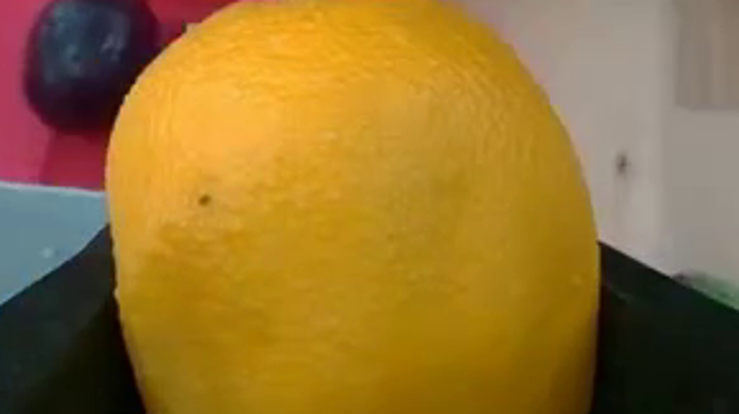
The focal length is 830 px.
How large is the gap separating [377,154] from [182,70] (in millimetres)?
21

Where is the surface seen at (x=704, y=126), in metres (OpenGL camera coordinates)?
(0.127, 0.032, -0.331)

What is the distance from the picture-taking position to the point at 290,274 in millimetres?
76

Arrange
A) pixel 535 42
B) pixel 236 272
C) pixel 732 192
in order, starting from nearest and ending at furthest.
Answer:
pixel 236 272
pixel 732 192
pixel 535 42

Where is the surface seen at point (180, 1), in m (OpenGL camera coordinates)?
(-0.088, 0.095, -0.369)

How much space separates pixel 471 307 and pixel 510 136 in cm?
1.7

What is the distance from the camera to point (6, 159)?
333mm

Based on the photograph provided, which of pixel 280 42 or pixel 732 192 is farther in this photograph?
pixel 732 192

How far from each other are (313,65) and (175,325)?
0.092ft

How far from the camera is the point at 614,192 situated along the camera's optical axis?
1.071ft

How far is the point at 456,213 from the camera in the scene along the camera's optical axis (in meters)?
0.078

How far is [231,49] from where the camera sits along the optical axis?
80 mm

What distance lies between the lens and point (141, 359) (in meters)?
0.083

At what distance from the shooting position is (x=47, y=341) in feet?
0.234

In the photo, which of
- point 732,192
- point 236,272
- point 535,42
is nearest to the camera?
point 236,272

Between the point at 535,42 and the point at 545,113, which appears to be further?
the point at 535,42

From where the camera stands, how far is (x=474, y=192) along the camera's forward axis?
0.079 m

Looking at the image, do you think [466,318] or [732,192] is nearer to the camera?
[466,318]

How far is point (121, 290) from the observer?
8.3 centimetres

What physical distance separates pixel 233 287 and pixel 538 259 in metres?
0.029

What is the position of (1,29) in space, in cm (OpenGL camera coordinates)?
(-15.5, 7.4, -32.9)
